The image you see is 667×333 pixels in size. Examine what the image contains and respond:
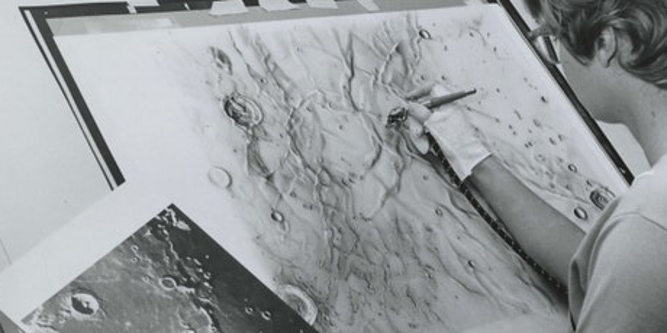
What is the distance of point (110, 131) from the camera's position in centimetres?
128

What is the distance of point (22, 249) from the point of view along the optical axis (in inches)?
47.6

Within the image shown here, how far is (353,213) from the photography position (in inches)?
54.4

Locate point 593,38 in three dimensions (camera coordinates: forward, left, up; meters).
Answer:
(1.45, -0.37, 0.18)

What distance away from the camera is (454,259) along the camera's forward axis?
1428 mm

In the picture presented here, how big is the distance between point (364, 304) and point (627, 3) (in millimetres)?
551

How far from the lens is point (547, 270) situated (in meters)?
1.49

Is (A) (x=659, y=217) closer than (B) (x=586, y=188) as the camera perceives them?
Yes

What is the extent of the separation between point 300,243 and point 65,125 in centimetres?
33

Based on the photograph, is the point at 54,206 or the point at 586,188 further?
the point at 586,188

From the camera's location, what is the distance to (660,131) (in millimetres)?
1448

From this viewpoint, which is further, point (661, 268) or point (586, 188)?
point (586, 188)

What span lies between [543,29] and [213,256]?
0.64 meters

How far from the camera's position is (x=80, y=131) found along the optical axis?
1.27m

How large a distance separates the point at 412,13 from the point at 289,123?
0.30 meters

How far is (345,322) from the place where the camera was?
1.31 meters

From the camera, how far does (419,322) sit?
1.36 m

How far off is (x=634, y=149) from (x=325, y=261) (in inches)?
22.4

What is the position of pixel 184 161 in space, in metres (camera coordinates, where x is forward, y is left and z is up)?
(1.30, 0.19, 0.01)

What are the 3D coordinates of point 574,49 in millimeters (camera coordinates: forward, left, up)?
(1483, -348, 168)

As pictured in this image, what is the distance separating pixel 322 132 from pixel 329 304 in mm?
242
